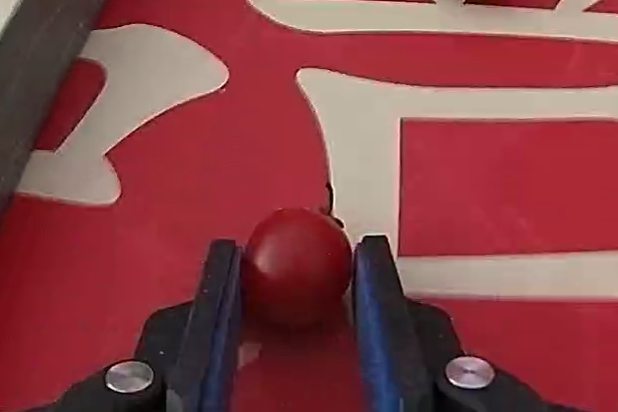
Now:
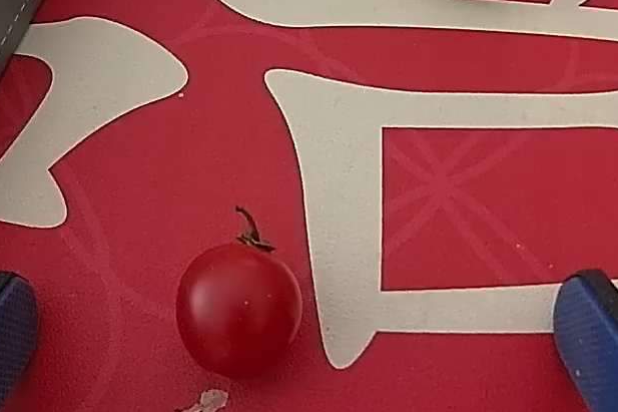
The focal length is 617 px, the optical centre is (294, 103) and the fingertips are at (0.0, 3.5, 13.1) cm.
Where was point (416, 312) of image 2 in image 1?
[429, 277]
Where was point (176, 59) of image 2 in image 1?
[218, 60]
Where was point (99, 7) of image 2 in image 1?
[148, 15]
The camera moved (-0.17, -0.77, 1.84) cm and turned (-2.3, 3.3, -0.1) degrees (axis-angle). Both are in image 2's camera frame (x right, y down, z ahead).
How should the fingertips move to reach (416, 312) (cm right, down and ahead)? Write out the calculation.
In image 1: (429, 277)
Lens distortion: large, but it mostly cancels out here
Corrected for the turn = (429, 277) rotated by (2.3, -3.3, 0.1) degrees = (391, 249)
Parallax in y = 249 - 312 = -63 px
Pixels from centre = 249 - 103 = 146 px
Depth = (focal length * move down - pixels from centre * move ahead) / parallax = (617 * (-0.77) - 146 * 1.84) / (-63) = (-475.09 - 268.64) / (-63) = -743.73 / (-63) = 11.8 cm
Right of the camera ≈ 2.5 cm
Down from the camera ≈ 4.2 cm
Offset = (right, down, depth) - fingertips = (2.5, 4.2, 11.8) - (0.0, 3.5, 13.1) = (2.5, 0.7, -1.3) cm
Between the fingers? maybe
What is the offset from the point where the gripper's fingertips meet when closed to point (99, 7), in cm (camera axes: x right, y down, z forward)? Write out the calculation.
In image 1: (148, 15)
Lens distortion: too large to triangulate
Estimated depth ≈ 16.1 cm
Right of the camera ≈ -5.3 cm
Down from the camera ≈ -2.6 cm
Offset = (right, down, depth) - fingertips = (-5.3, -2.6, 16.1) - (0.0, 3.5, 13.1) = (-5.3, -6.1, 3.0) cm
Between the fingers? no
